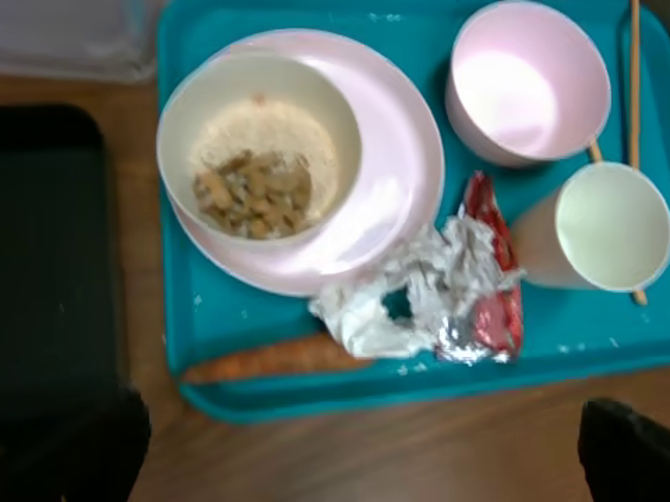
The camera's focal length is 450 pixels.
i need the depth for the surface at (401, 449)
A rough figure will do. roughly 30 cm
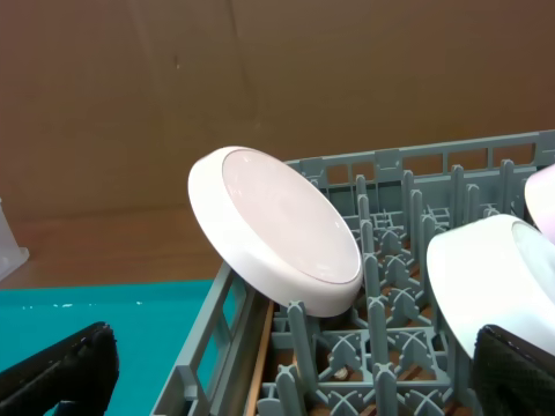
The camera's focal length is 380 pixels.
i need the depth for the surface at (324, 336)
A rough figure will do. roughly 32 cm
